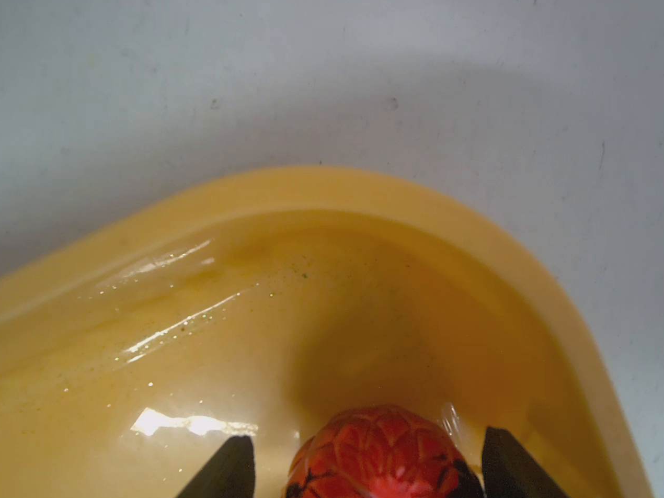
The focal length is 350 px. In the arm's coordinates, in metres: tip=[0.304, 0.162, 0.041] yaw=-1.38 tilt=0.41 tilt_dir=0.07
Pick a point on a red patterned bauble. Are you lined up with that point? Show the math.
Red patterned bauble: at (381, 483)
Going straight down, the gripper lands at: (350, 453)
Offset right in the picture ≈ 0.004 m
Offset up in the picture ≈ 0.007 m (measured in the arm's xy plane; from this camera angle, the point appears below the landing spot)
Picture right, in the arm's axes = (cos(yaw), sin(yaw)) = (cos(-1.38), sin(-1.38)) = (0.190, -0.982)
Picture up, in the arm's axes = (-sin(yaw), cos(yaw)) = (0.982, 0.190)
Move = offset right × picture right + offset up × picture up = 0.004 × (0.190, -0.982) + 0.007 × (0.982, 0.190) = (0.008, -0.003) m
New position = tip + move = (0.304, 0.162) + (0.008, -0.003) = (0.312, 0.159) m
Distance to move = √(0.008² + (-0.003)²) = 0.009 m
Lined up (within 0.02 m)? 0.009 < 0.02, so yes
